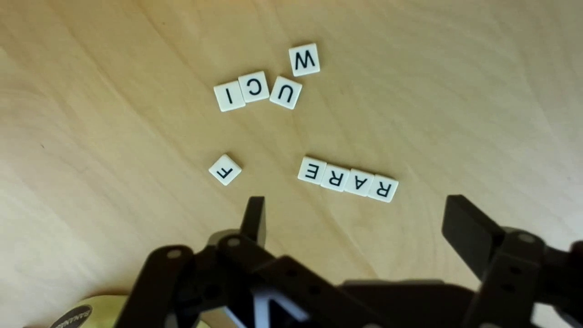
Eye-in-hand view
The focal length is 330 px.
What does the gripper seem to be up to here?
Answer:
It seems to be handling or arranging letter tiles, perhaps to spell words.
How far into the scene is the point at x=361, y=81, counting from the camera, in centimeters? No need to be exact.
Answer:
23 cm.
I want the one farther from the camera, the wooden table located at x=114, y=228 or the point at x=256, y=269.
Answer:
The wooden table located at x=114, y=228.
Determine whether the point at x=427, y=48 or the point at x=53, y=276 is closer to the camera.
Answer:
The point at x=427, y=48.
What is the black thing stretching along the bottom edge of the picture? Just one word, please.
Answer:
Gripper
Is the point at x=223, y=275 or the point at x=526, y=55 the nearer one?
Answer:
The point at x=223, y=275.
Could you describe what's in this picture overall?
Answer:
Several small white tiles with black letters are scattered on a pale wooden surface. Some sit in a row or a loose cluster, and one is off by itself. The black jaws of a gripper reach in from the bottom, and part of a yellowish object shows in the lower left corner.
